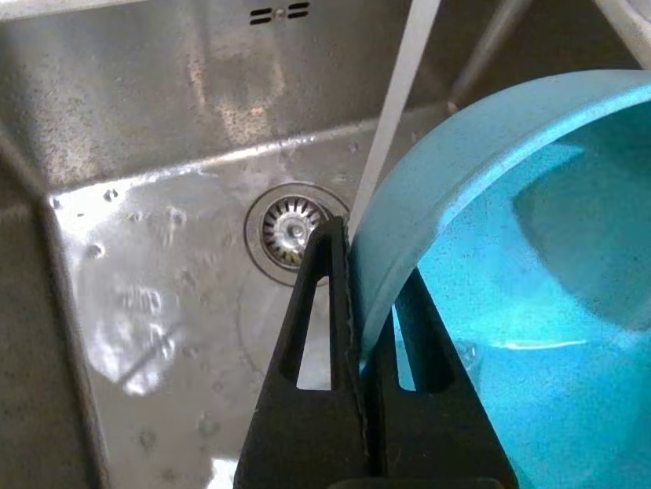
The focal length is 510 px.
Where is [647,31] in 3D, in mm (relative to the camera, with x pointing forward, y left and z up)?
(432, -260, 173)

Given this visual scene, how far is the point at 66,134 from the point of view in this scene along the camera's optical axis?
427mm

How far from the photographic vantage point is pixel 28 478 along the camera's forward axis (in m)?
0.284

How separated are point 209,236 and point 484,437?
44.8 cm

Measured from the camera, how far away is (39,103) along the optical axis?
38.9 cm

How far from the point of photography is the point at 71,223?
48.2 cm

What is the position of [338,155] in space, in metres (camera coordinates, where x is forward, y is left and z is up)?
(0.554, -0.014, 0.095)

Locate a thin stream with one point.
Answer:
(402,87)

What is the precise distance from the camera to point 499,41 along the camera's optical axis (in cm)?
52.5

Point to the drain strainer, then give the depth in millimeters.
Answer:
[290, 233], 518 millimeters

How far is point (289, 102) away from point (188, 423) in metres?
0.310

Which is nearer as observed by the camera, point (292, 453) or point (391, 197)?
point (292, 453)

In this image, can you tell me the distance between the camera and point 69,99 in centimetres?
39.6

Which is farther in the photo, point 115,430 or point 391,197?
point 115,430

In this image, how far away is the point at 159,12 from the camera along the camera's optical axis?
36.4 centimetres

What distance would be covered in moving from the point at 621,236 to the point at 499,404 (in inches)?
2.47

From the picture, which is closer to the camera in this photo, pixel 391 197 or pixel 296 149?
pixel 391 197

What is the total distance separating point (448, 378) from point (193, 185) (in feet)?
1.512

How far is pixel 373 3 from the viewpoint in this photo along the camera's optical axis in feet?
1.410
